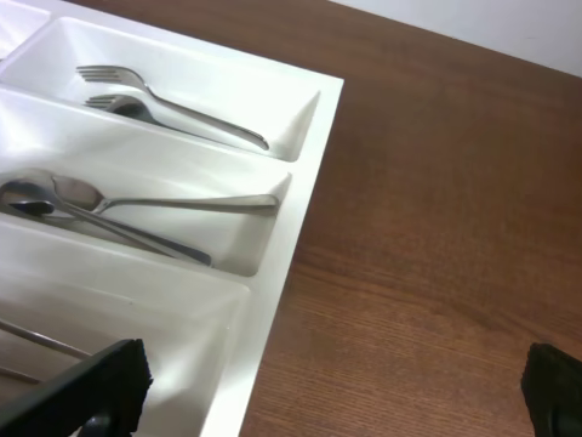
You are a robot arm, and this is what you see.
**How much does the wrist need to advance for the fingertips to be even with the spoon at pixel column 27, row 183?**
21.3 centimeters

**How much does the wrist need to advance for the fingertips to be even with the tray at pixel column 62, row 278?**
15.7 centimeters

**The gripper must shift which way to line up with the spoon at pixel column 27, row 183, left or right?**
left

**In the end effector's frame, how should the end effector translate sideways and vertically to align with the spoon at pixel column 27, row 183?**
23.9 centimeters left; 3.1 centimeters down

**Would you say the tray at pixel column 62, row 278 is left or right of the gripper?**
left

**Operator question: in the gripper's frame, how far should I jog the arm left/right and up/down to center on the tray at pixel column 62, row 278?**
19.0 centimeters left; 8.1 centimeters down

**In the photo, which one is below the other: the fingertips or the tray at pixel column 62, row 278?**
the fingertips

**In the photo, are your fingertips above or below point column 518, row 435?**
above

